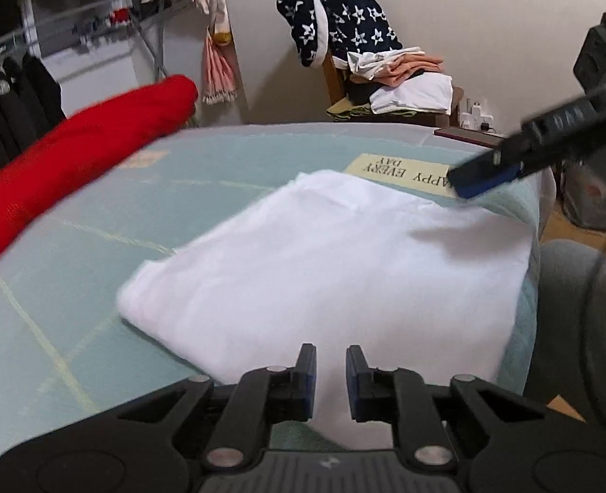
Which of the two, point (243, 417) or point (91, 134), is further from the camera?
point (91, 134)

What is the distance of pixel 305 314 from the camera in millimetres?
224

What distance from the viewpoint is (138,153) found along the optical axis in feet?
2.520

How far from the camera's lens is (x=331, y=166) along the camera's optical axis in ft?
1.540

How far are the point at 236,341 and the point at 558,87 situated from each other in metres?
1.459

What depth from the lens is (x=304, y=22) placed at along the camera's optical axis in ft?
3.253

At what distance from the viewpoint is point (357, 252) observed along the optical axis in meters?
0.269

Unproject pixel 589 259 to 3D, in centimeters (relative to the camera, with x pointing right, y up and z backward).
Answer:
(32.7, -0.9, -31.3)

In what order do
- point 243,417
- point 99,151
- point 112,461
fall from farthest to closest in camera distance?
point 99,151 → point 243,417 → point 112,461

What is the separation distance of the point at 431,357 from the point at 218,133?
0.710 metres

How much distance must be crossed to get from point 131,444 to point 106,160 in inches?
31.31

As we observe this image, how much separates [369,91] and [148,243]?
952 millimetres

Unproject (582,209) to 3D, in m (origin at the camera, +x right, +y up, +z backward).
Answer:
(1.061, 0.163, -1.054)

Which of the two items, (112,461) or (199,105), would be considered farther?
(199,105)

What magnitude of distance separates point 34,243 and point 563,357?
0.792 meters

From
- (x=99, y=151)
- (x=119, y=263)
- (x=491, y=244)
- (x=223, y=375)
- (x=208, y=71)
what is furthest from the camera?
(x=208, y=71)

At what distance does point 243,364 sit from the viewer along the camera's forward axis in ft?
0.662

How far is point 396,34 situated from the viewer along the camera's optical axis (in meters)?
1.247

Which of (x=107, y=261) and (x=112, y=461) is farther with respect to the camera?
(x=107, y=261)

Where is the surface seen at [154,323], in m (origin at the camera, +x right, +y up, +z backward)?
(-0.110, -0.055, -0.244)

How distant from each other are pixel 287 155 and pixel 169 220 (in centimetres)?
20.5

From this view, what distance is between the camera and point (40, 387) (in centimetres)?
22.9

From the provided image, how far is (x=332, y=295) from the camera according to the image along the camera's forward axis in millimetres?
234
